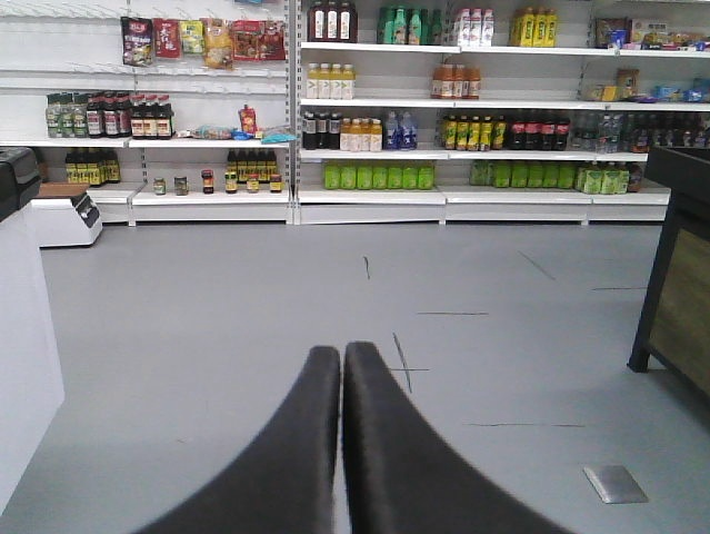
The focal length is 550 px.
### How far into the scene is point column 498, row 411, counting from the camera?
1.66 metres.

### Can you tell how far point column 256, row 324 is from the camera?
2.10 metres.

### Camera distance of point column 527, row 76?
3.44 metres.

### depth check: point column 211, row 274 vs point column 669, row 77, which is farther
Point column 669, row 77.

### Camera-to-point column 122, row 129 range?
3.06 metres.

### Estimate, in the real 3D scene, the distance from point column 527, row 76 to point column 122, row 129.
2.46 metres.

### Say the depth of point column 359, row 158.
3.33 metres.

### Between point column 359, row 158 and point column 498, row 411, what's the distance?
2.03 metres.

